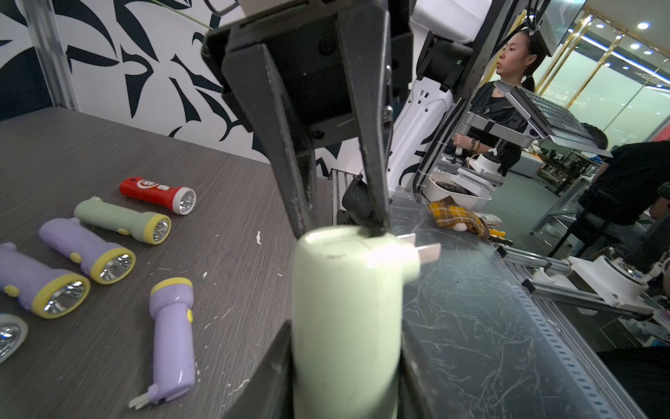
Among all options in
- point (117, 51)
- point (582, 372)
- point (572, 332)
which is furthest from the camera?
point (117, 51)

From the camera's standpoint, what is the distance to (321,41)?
0.103 meters

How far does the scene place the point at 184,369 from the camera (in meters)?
0.248

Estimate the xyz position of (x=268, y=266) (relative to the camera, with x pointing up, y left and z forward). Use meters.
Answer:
(-0.109, 0.130, 0.417)

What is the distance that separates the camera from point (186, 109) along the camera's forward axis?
0.658 metres

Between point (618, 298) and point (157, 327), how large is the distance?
101.2cm

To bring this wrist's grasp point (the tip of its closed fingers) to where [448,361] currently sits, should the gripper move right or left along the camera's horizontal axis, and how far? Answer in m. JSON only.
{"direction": "right", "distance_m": 0.176}

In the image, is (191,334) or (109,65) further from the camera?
(109,65)

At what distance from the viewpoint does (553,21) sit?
1.681 feet

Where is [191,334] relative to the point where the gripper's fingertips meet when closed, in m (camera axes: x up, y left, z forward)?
(-0.100, 0.182, 0.188)

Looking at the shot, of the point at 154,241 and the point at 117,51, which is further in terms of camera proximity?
the point at 117,51

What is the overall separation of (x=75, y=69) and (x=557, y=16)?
45.49 inches

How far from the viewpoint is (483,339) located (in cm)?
44.1

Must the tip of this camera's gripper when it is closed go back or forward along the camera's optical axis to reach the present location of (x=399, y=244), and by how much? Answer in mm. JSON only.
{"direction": "back", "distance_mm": 24}

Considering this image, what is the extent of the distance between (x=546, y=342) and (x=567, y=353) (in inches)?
1.69

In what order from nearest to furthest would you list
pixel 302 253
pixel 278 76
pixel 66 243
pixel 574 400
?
pixel 302 253, pixel 278 76, pixel 66 243, pixel 574 400

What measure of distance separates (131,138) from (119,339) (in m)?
0.494

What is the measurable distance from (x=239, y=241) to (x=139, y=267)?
143mm

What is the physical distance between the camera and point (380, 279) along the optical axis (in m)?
0.062

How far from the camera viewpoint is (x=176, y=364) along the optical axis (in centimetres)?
24.8

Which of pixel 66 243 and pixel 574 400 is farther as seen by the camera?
pixel 574 400

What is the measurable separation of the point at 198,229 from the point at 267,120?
42.2 centimetres

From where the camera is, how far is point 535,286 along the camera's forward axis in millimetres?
586

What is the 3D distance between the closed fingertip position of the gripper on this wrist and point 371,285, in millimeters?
47

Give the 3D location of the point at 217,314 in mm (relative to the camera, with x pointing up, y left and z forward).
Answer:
(-150, 175, 330)

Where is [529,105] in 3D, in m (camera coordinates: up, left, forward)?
(0.196, -0.414, 0.515)

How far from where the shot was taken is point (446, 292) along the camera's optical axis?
1.656ft
